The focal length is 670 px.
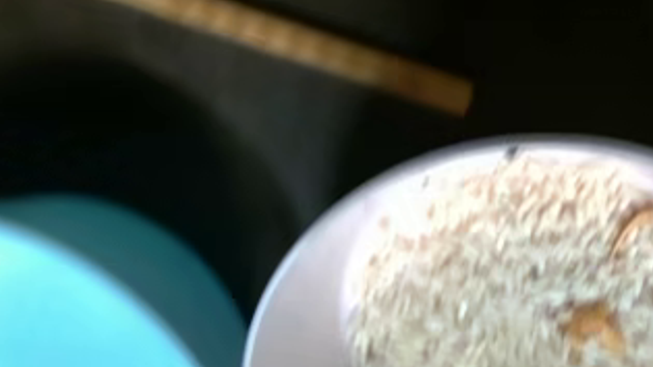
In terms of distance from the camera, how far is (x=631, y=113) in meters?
0.148

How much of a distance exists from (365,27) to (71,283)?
4.38 inches

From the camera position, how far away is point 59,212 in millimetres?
168

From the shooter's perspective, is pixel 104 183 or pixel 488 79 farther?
pixel 104 183

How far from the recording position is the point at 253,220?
17.9 cm

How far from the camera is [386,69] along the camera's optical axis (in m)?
0.157

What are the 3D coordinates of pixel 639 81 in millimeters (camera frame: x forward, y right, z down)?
(146, 70, -23)

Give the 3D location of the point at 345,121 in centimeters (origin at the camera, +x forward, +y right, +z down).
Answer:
(16.5, 0.5, -1.5)

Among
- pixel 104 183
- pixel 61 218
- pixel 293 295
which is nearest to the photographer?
pixel 293 295

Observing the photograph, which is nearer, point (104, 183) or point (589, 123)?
point (589, 123)

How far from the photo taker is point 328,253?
14.5 centimetres

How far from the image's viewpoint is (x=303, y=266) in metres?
0.138

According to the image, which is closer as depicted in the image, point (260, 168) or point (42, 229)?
point (42, 229)

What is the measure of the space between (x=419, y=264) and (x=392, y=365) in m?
0.029

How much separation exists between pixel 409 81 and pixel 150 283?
7.4cm

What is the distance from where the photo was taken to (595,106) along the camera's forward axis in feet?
0.490

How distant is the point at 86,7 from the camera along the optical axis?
6.83 inches

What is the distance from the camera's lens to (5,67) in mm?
184

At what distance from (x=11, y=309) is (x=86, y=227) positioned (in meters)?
0.063

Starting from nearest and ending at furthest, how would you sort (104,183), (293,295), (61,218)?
(293,295) → (61,218) → (104,183)

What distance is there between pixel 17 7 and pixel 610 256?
156mm

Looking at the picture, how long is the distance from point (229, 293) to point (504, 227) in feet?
0.256

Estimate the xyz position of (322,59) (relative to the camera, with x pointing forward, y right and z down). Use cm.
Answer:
(16.0, 0.0, -2.9)
